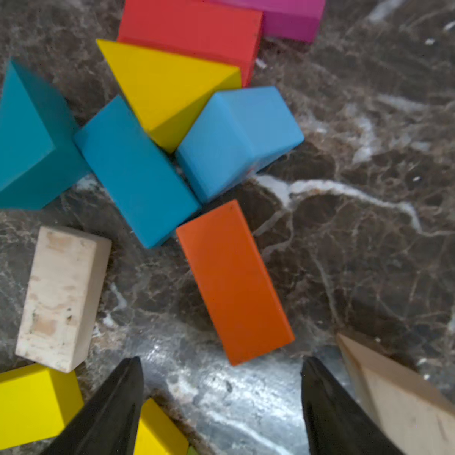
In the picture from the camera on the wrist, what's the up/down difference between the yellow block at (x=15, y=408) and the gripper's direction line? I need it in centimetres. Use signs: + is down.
3.9
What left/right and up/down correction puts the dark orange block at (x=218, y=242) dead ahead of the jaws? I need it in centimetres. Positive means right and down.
(0.0, -3.5)
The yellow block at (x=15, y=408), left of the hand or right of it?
left
